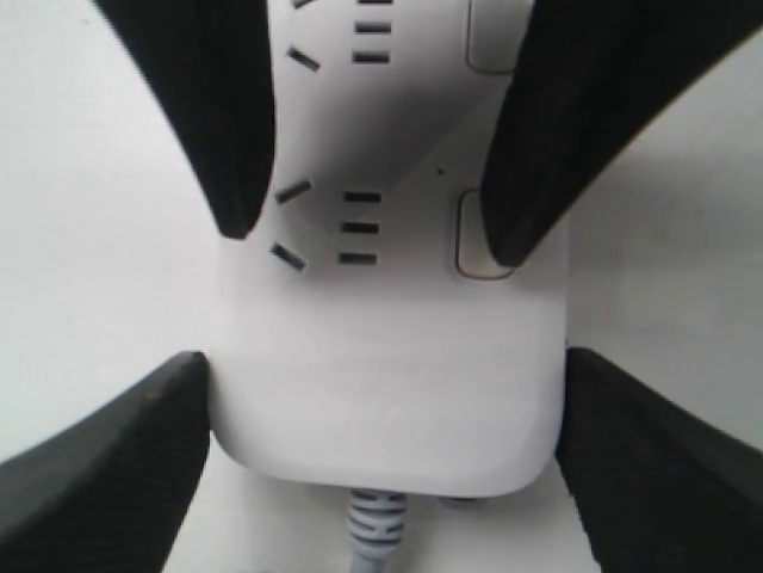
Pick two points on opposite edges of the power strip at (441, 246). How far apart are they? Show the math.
Actual span ≈ 6.8 cm
Edges: (224, 241), (566, 250)
Span in the image = √((566 − 224)² + (250 − 241)²) = 342 px
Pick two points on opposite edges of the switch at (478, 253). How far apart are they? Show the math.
Actual span ≈ 1.5 cm
Edges: (459, 208), (489, 279)
Span in the image = √((489 − 459)² + (279 − 208)²) = 77 px
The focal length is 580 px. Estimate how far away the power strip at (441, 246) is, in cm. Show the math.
Depth = focal length × actual span ÷ span in the image = 580 × 6.8 ÷ 342 = 11.5 cm
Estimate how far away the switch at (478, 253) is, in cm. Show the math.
Depth = focal length × actual span ÷ span in the image = 580 × 1.5 ÷ 77 = 11.3 cm
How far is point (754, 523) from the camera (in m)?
0.07
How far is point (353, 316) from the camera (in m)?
0.11
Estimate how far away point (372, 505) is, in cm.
11.6
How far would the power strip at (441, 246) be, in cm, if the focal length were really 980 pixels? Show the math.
Depth = focal length × actual span ÷ span in the image = 980 × 6.8 ÷ 342 = 19.5 cm
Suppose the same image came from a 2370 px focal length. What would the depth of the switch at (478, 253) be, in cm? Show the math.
Depth = focal length × actual span ÷ span in the image = 2370 × 1.5 ÷ 77 = 46.2 cm
